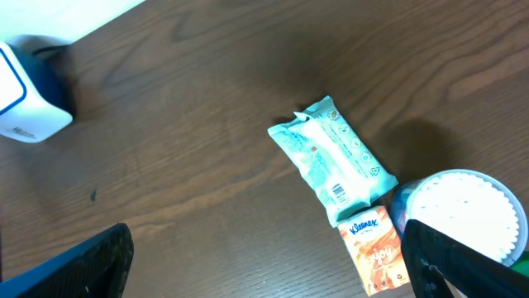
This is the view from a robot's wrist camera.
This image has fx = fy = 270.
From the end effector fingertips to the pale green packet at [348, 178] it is 218 mm.
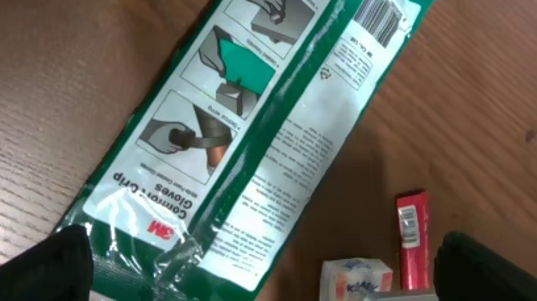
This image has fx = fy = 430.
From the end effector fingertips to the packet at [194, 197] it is 178 mm.
